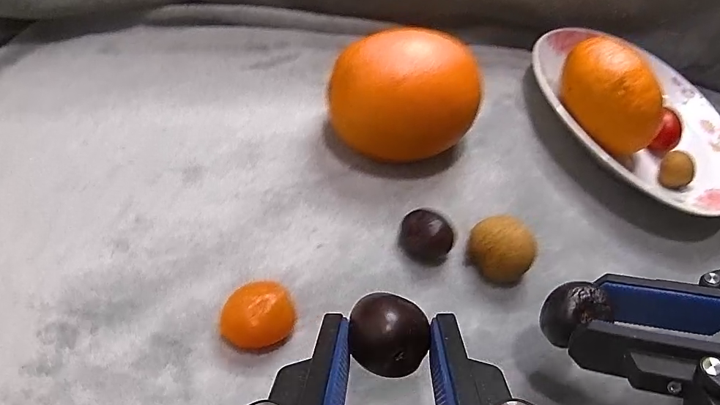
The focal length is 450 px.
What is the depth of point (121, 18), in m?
0.249
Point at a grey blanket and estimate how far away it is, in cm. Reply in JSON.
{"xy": [70, 218], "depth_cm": 16.5}
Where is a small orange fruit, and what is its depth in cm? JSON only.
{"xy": [404, 93], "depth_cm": 18.5}
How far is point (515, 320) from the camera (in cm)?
18.2
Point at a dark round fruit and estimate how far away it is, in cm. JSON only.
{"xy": [388, 327], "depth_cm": 11.2}
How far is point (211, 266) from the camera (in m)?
0.170
